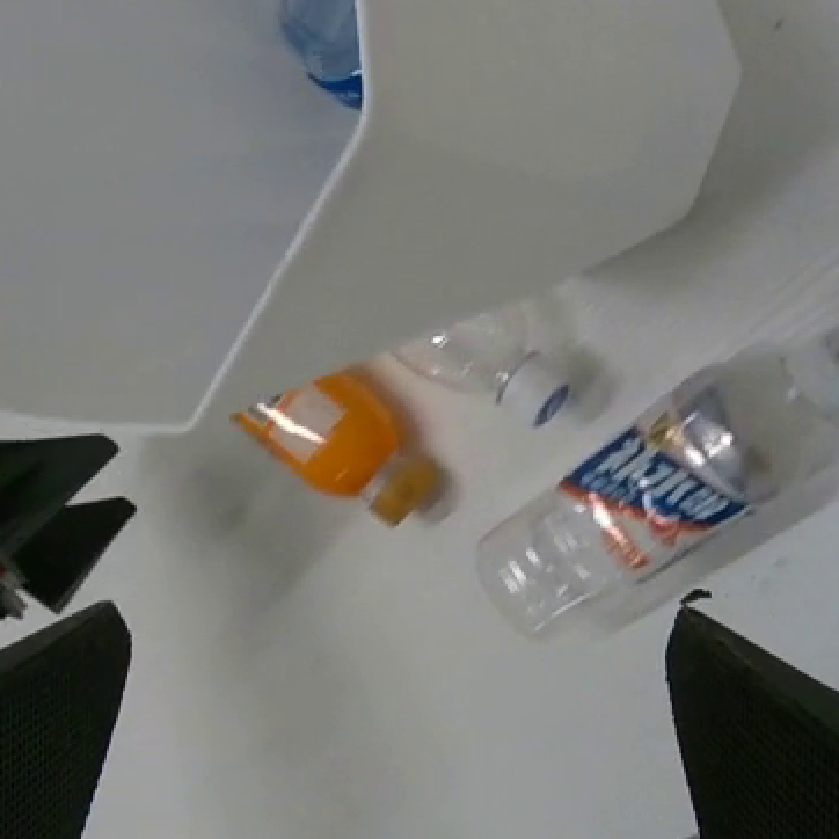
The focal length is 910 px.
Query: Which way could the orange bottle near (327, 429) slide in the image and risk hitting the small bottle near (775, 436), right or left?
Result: right
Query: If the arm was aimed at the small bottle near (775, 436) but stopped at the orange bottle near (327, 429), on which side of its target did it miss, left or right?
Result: left
